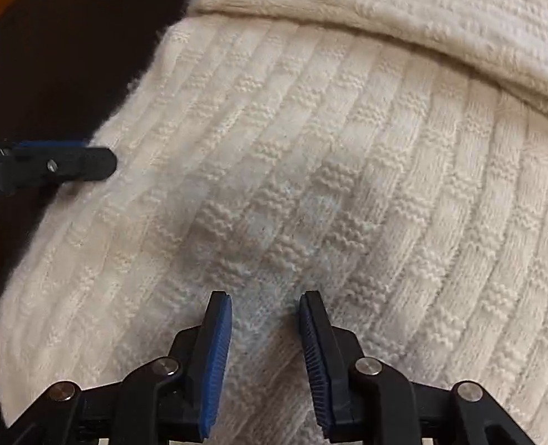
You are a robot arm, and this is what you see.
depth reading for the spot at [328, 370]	0.080 m
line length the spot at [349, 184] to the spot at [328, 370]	0.077 m
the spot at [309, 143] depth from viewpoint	0.147 m
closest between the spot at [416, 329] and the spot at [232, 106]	the spot at [416, 329]
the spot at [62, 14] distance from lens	0.356 m
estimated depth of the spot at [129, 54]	0.246 m
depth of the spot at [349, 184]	0.134 m
